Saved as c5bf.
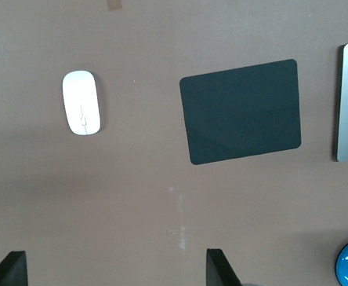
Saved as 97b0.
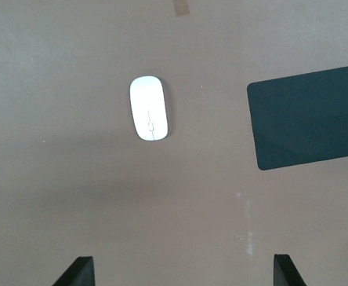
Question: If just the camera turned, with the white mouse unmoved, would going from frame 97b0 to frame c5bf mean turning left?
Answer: no

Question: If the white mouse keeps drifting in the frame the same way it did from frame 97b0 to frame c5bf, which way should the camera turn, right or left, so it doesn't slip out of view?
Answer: left

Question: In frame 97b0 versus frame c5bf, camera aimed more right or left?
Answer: left

